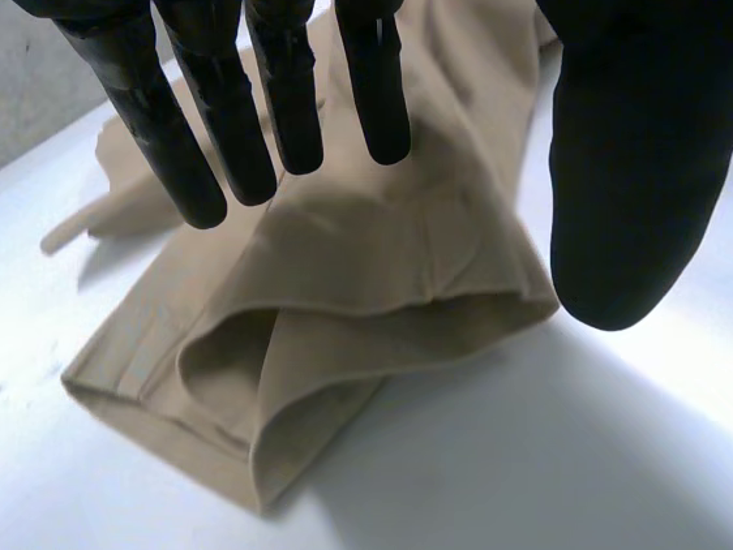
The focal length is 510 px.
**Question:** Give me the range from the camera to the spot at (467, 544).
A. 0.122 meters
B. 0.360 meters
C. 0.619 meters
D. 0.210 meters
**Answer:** A

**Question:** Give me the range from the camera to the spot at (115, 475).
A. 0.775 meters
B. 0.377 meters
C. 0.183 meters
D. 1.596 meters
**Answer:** C

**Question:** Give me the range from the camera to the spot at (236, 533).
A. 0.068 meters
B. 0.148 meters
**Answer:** B

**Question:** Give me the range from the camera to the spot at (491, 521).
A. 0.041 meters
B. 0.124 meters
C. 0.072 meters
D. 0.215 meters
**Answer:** B

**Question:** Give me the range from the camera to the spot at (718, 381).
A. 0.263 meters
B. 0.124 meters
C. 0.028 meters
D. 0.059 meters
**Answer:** B

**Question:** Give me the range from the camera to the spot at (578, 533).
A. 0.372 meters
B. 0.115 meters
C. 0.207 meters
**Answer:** B

